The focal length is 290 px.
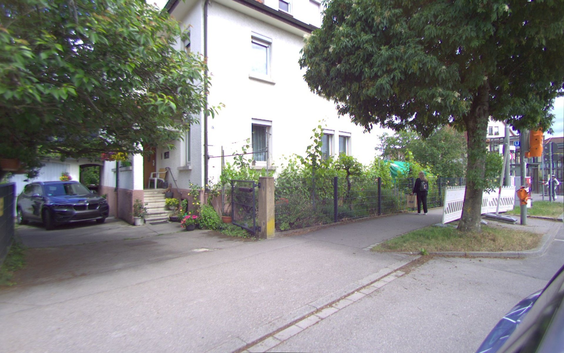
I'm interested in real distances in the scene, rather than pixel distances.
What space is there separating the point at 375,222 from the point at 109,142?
7063mm

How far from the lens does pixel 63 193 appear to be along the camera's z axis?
1068 centimetres

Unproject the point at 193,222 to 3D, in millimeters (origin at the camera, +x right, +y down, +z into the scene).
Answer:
(-2521, 1412, 8673)

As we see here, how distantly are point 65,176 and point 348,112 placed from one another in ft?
46.0

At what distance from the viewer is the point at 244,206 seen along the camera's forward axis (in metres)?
8.80

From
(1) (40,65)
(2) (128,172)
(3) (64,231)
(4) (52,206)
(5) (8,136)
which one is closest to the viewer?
(1) (40,65)

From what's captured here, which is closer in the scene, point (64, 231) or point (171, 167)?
point (64, 231)

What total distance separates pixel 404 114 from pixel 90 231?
34.4ft

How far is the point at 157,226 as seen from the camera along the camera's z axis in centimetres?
961

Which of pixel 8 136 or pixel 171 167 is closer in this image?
pixel 8 136

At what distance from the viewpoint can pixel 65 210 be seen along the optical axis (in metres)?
9.50

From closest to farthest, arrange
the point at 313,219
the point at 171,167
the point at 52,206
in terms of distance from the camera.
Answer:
the point at 313,219 < the point at 52,206 < the point at 171,167

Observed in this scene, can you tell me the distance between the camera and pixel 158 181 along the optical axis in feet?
42.7

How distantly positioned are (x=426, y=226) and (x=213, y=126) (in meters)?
7.08

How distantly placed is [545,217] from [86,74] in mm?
13999

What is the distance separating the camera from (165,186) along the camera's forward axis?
11.8 meters

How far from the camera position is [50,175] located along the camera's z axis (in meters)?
14.2

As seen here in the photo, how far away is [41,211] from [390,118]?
12102 millimetres

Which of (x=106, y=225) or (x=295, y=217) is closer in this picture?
(x=295, y=217)

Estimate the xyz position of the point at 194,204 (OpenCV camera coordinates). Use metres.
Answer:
(-2.52, 0.93, 8.83)

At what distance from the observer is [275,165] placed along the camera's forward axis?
11182mm

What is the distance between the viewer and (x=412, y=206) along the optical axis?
10737 millimetres

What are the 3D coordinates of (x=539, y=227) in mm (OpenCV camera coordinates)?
(7642, 1529, 8544)
